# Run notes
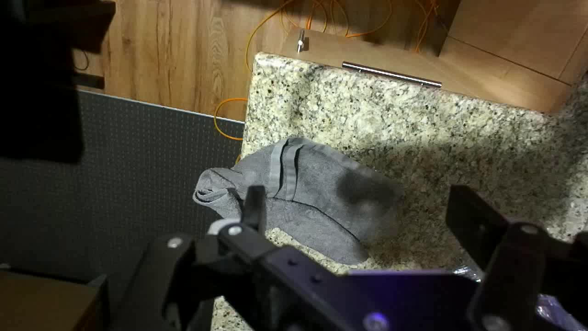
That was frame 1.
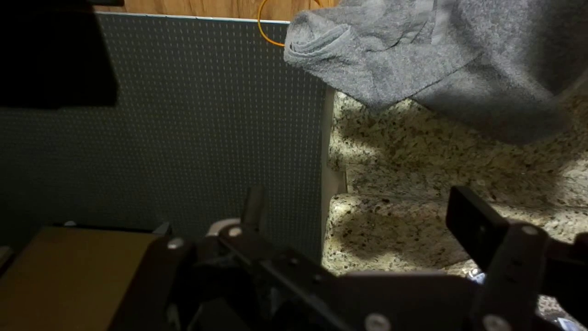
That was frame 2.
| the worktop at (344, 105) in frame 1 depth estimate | 2.0 ft |
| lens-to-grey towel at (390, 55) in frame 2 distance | 1.3 ft |
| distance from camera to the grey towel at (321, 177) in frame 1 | 2.2 ft |
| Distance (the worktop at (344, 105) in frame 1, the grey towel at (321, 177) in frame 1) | 0.5 ft |
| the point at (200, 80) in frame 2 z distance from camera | 4.5 ft |
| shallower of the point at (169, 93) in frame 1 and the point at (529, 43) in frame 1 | the point at (529, 43) in frame 1 |
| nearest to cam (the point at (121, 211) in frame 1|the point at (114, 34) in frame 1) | the point at (114, 34) in frame 1 |
